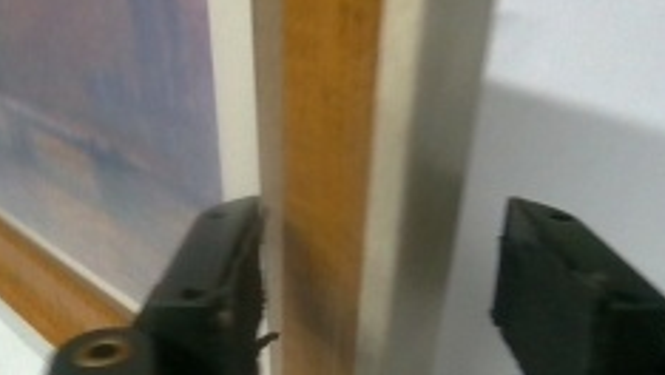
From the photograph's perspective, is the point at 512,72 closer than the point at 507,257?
No

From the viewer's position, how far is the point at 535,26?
267mm

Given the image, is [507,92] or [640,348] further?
[507,92]

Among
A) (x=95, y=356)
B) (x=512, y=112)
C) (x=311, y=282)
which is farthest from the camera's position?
(x=512, y=112)

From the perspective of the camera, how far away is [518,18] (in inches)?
10.76

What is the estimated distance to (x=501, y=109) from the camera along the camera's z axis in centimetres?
23.8

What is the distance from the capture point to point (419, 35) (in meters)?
0.07

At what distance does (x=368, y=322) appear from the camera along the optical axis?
0.09 meters

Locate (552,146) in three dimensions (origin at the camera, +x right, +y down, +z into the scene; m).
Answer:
(0.078, -0.014, 0.220)

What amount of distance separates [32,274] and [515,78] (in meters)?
0.19

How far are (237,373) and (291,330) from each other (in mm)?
22

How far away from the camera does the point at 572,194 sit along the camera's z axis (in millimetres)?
205

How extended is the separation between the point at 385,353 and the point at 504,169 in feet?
0.47

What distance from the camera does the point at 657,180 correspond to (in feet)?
0.66

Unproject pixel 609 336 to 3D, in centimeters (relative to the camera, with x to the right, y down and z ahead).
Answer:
(3.2, 1.7, 7.0)

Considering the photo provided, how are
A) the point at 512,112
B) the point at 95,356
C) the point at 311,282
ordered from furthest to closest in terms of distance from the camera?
1. the point at 512,112
2. the point at 311,282
3. the point at 95,356

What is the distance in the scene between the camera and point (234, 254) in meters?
0.08

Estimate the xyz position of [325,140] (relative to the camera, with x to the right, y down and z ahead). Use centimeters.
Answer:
(-0.1, -0.6, 8.0)

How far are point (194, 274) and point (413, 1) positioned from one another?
0.136 ft

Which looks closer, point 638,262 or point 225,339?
point 225,339

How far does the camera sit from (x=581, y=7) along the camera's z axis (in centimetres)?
26.9

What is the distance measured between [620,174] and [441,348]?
0.09 metres

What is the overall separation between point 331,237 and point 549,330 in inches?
1.24
